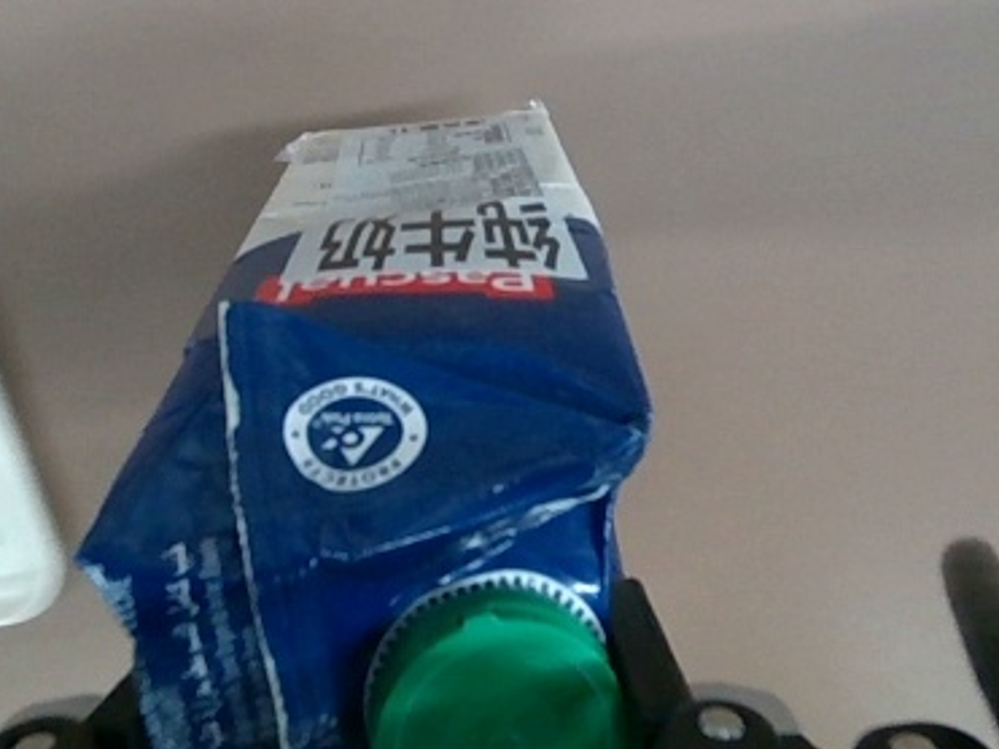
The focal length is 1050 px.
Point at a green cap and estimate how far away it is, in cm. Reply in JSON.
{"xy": [496, 712], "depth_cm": 12.0}
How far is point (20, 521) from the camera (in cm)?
47.5
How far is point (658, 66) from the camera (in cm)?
41.2
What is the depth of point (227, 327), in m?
0.14
